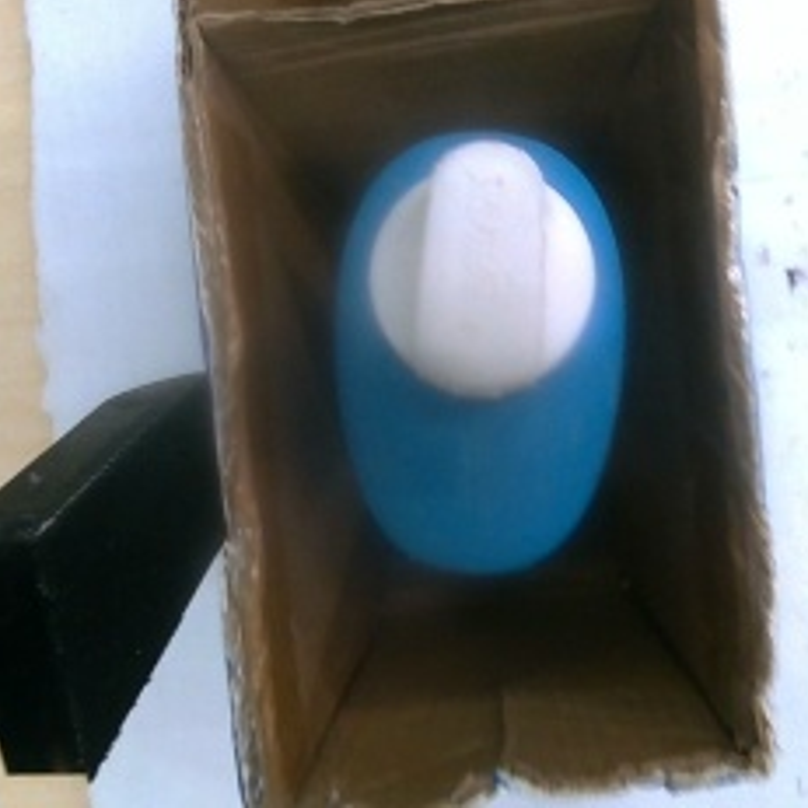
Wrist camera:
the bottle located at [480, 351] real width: 5 cm
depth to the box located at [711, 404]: 14 cm
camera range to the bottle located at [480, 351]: 10 cm
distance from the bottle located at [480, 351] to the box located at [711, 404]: 6 cm
